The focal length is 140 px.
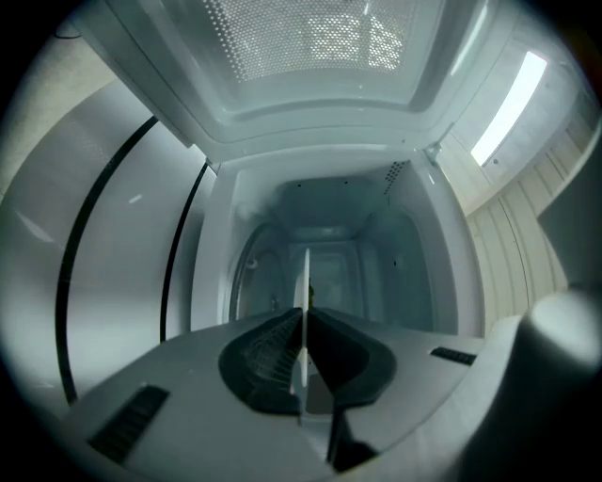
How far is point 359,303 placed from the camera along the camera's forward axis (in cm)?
29.1

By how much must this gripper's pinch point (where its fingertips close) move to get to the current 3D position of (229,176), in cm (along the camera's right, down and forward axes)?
(-8.3, -11.9, 2.1)

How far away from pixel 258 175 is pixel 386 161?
0.141 metres

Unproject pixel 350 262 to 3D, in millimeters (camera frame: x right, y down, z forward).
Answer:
(118, 55, 332)

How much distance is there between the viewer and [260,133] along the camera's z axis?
0.106 m

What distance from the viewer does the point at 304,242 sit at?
346 millimetres

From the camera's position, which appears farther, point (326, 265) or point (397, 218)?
point (326, 265)

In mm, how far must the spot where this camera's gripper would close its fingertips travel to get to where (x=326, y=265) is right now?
236

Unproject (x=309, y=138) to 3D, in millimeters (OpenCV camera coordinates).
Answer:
(7, -93, 114)

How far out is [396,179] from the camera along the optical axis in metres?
0.144

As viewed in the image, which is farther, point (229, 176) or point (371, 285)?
point (371, 285)

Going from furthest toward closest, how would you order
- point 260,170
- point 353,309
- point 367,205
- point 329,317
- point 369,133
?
point 353,309 → point 367,205 → point 260,170 → point 369,133 → point 329,317

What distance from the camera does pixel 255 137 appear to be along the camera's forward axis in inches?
4.31

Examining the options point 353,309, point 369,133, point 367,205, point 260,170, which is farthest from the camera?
point 353,309

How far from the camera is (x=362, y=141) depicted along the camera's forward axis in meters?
0.114

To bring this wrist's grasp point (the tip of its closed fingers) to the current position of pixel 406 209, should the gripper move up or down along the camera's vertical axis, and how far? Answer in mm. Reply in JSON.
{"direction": "up", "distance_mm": 88}

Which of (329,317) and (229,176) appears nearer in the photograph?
(329,317)

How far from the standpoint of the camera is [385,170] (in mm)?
139

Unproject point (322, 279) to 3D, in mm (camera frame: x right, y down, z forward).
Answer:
(49, 95, 330)

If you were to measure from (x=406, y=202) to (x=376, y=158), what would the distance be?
59mm

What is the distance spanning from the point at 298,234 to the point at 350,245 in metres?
0.133

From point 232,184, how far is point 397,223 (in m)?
0.200

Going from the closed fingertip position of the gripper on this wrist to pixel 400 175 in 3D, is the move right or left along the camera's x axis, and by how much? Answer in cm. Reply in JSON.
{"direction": "right", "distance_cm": 10.5}

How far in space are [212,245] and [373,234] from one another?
0.251 metres

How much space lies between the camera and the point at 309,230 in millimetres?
313

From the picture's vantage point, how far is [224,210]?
12.0 cm

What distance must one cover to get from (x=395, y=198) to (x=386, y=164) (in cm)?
4.6
